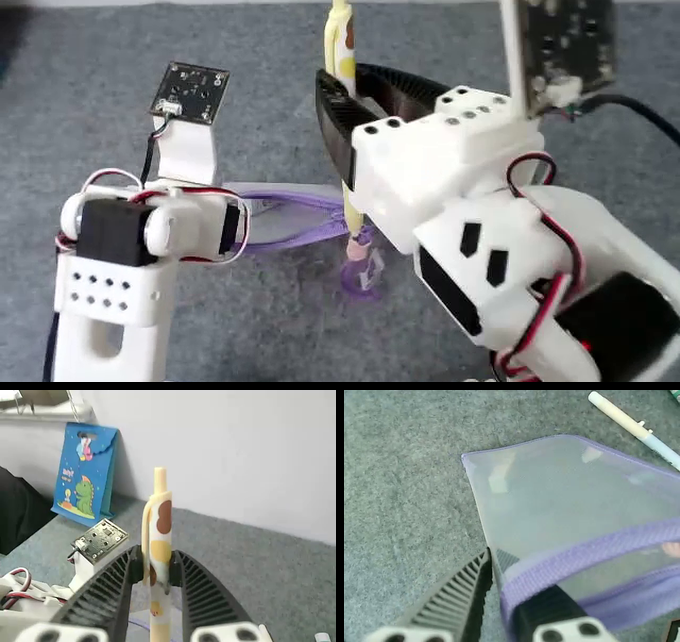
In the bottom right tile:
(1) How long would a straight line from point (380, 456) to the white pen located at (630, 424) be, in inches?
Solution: around 11.2 inches
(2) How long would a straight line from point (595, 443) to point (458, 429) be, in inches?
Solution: around 6.2 inches
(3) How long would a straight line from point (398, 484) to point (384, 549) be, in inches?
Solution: around 3.0 inches
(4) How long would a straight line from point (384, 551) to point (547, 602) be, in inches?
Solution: around 9.5 inches
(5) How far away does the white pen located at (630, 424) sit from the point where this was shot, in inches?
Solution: around 10.5 inches
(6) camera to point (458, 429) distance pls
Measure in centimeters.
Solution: around 27.5 centimeters
